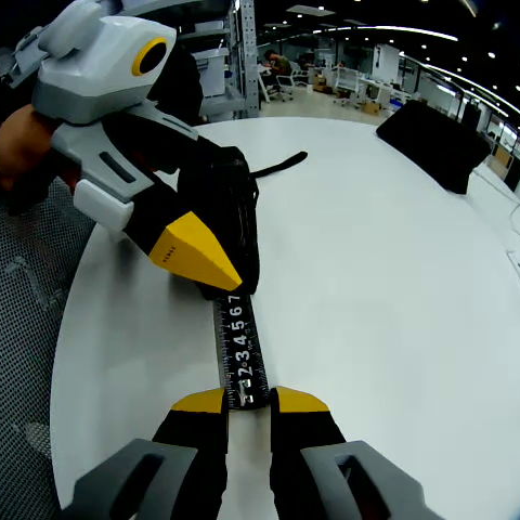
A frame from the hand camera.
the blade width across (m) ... 0.024
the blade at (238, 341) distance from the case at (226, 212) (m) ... 0.076
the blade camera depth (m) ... 0.132
